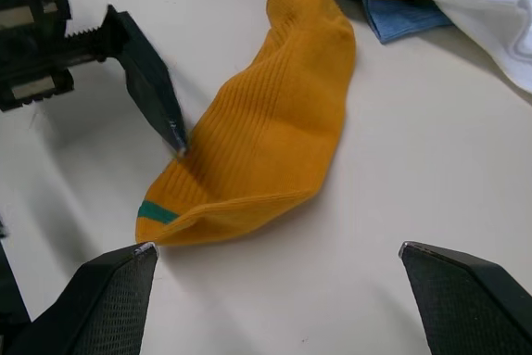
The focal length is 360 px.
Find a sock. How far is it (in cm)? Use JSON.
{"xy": [264, 141], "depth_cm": 18.8}
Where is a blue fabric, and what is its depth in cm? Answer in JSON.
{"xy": [394, 19], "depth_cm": 23.8}
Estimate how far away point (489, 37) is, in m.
0.217
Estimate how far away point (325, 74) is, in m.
0.209
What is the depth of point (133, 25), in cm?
16.6
